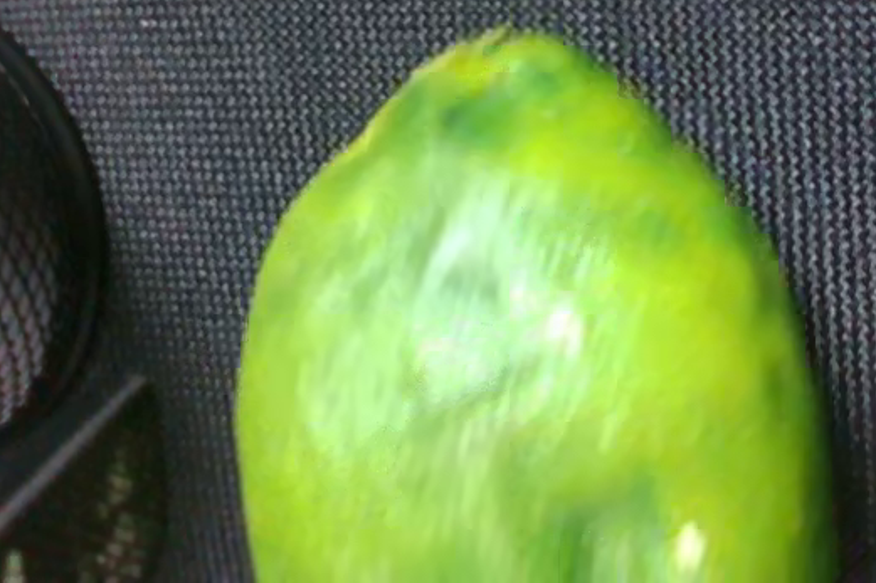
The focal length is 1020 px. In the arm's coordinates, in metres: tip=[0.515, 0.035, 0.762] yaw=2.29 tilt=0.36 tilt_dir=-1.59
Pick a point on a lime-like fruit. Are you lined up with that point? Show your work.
Lime-like fruit: at (527, 333)
Spot straight below the gripper: (533, 436)
Gap right in the picture ≈ 0.005 m
Gap up in the picture ≈ 0.021 m
Picture right, in the arm's axes = (cos(yaw), sin(yaw)) = (cos(2.29), sin(2.29)) = (-0.659, 0.752)
Picture up, in the arm's axes = (-sin(yaw), cos(yaw)) = (-0.752, -0.659)
Move = gap right × picture right + gap up × picture up = 0.005 × (-0.659, 0.752) + 0.021 × (-0.752, -0.659) = (-0.019, -0.010) m
Goal = tip + move = (0.515, 0.035) + (-0.019, -0.010) = (0.496, 0.025) m
Length of the move = √((-0.019)² + (-0.010)²) = 0.021 m
Lined up (within 0.02 m)? 0.021 ≥ 0.02, so no
